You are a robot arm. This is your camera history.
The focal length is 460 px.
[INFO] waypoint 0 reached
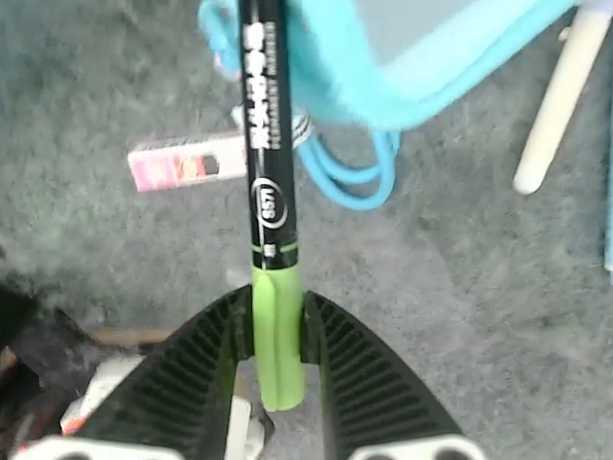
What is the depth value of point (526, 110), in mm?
approximately 197 millimetres
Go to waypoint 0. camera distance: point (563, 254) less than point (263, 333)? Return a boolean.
false
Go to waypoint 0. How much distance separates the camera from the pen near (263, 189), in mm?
approximately 112 millimetres
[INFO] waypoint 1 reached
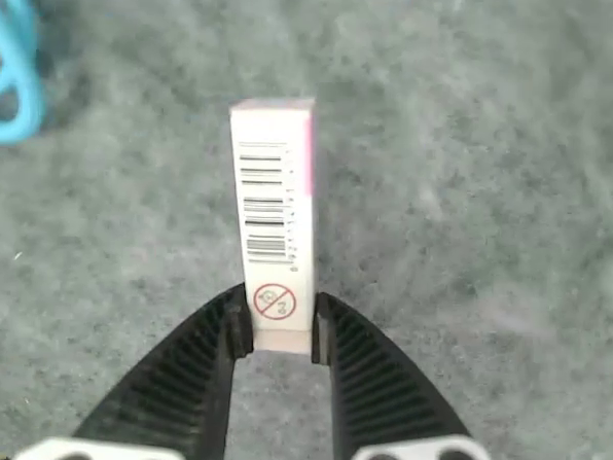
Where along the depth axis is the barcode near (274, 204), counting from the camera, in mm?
approximately 109 millimetres
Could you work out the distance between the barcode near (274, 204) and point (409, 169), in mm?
approximately 53 millimetres
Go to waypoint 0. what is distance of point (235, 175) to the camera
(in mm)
approximately 195 millimetres
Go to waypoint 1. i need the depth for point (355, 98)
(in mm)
approximately 135 millimetres
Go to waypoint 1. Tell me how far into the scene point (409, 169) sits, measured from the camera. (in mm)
approximately 143 millimetres
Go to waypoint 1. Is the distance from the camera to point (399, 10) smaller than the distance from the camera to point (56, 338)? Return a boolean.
true
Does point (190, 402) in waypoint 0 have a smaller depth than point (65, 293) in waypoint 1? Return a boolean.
true
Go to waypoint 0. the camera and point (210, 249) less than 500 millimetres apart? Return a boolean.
true
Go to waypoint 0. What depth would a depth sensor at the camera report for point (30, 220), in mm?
approximately 220 millimetres
